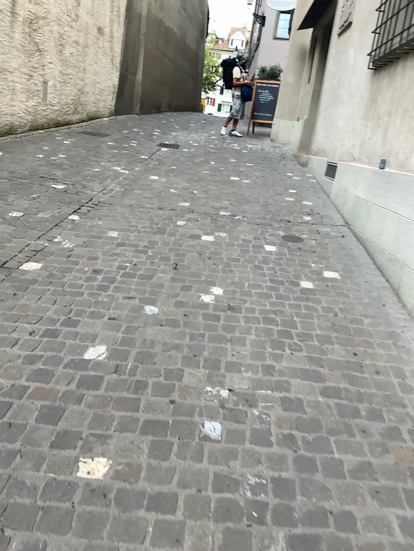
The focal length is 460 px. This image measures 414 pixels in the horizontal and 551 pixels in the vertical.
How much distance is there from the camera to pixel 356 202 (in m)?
4.14

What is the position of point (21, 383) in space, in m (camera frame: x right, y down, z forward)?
(-0.75, 0.46, 1.87)

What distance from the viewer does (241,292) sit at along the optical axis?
9.25ft

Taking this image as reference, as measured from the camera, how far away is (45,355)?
206 centimetres

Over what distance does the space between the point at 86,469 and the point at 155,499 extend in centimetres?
25

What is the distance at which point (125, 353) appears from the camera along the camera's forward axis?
213cm

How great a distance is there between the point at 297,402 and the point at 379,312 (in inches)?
43.7

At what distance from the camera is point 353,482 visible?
1.54 meters

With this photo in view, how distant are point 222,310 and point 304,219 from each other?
2.10m

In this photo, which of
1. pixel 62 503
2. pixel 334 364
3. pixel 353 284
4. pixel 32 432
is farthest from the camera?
pixel 353 284

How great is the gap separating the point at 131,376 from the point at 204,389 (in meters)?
0.32

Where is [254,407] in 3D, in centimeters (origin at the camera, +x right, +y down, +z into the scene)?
(19, 56, 186)

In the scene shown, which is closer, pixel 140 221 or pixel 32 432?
pixel 32 432

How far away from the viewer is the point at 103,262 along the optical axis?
3072mm

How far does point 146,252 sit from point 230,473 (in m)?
2.01

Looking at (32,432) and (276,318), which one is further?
(276,318)

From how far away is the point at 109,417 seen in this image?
5.67 feet

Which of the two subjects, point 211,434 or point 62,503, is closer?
point 62,503

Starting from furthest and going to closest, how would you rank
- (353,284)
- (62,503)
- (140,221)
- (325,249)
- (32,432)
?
(140,221) → (325,249) → (353,284) → (32,432) → (62,503)

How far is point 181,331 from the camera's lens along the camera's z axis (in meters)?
2.36

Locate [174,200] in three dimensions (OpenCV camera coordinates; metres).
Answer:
(-0.31, -0.69, 4.57)

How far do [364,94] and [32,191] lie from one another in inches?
125

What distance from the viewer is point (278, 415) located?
5.99 feet
